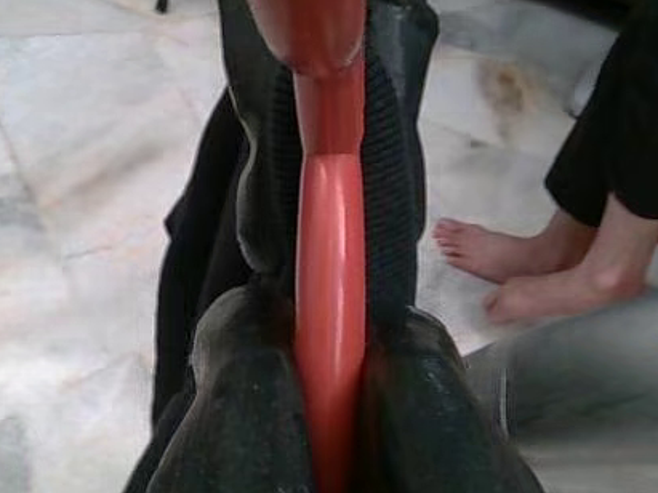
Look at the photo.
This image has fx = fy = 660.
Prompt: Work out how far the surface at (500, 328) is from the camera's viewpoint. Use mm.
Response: 1037 mm

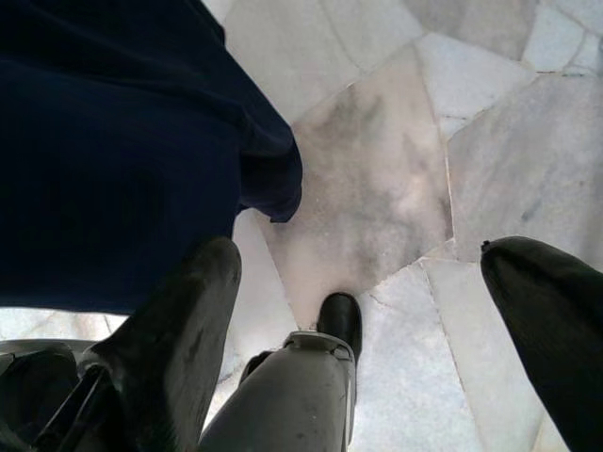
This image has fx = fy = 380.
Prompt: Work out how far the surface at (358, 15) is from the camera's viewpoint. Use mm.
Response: 653 mm

